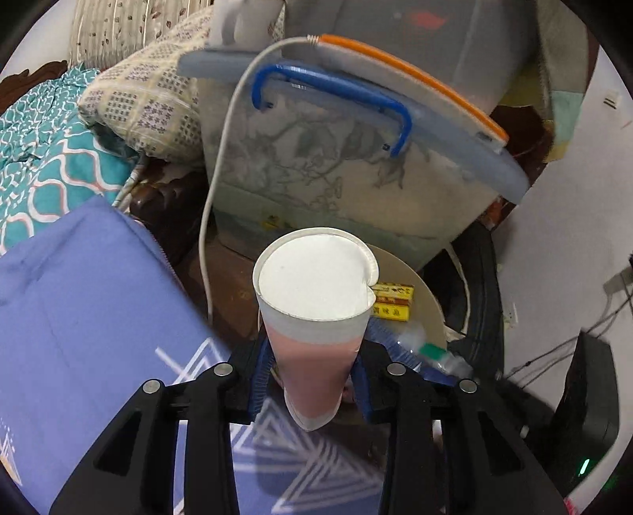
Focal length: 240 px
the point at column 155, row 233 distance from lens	0.332m
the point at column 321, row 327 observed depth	0.073m
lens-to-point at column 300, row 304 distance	0.076m
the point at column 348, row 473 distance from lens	0.131m
